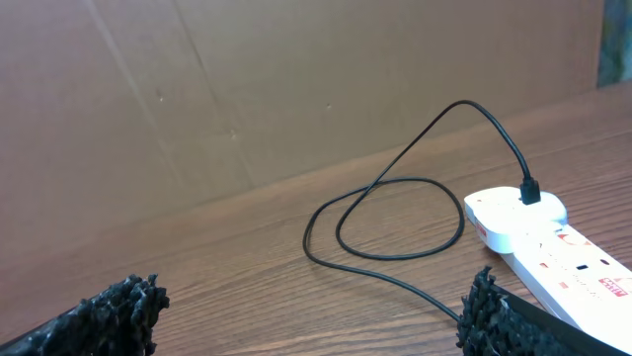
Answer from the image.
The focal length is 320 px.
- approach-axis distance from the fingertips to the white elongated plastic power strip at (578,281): 115mm
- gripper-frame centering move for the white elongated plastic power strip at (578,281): 200mm to the right and 100mm down
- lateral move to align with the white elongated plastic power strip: 200mm to the right
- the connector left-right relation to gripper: Right
